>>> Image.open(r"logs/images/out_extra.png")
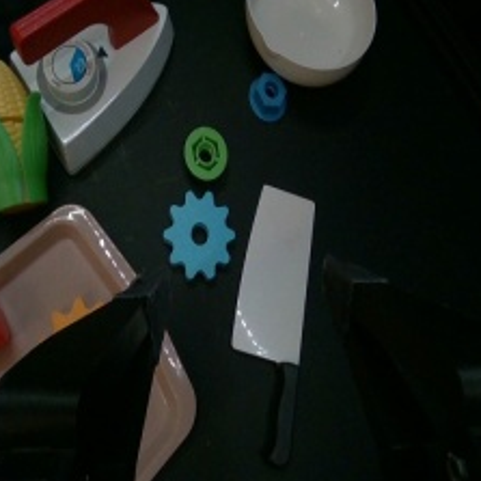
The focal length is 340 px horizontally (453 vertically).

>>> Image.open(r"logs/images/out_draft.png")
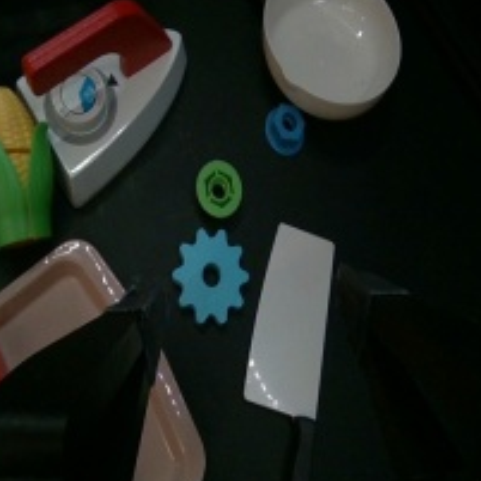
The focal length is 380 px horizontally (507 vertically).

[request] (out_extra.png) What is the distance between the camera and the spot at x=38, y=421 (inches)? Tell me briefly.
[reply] Roughly 2.7 inches from the viewpoint.
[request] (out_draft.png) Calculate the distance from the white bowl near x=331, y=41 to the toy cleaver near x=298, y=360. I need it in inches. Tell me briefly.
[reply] I get 8.3 inches.
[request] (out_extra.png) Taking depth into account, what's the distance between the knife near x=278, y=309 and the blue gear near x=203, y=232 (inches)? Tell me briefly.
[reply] My estimate is 2.8 inches.
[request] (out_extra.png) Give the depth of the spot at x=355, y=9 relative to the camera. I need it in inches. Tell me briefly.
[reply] That's 12.4 inches.
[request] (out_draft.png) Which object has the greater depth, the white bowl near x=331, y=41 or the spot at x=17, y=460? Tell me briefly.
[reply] I'd go with the white bowl near x=331, y=41.
